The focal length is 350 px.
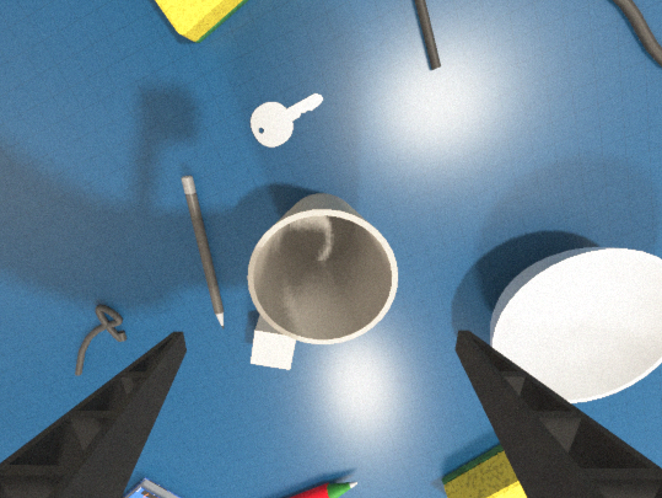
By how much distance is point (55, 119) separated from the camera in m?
0.229

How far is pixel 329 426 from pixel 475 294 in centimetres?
18.9

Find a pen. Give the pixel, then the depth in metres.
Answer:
[203,246], 0.257 metres

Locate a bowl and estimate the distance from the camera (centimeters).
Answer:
(591, 320), 29.2 centimeters

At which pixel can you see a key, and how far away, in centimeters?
(279, 119), 23.2 centimeters

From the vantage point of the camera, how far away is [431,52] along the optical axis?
22.0cm

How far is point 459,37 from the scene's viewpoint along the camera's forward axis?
222 millimetres

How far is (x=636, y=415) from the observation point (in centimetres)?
34.0

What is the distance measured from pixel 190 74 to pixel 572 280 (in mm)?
317

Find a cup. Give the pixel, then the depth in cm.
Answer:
[322,272], 25.4 cm

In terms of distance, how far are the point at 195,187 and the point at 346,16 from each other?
0.149 metres

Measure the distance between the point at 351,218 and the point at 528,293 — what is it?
193 mm

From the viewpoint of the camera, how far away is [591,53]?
0.229 m

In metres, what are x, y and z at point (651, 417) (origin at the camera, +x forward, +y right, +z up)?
(0.342, 0.299, -0.159)

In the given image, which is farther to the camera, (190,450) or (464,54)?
(190,450)

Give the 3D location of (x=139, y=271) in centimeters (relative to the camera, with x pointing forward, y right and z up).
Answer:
(27.1, -15.7, -1.8)

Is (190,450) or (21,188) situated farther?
(190,450)

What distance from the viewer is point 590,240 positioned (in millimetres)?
274

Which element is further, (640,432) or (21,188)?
(640,432)

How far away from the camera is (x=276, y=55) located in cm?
22.1

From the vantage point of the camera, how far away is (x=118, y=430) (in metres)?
0.081

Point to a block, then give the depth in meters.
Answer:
[272, 347], 0.264 meters
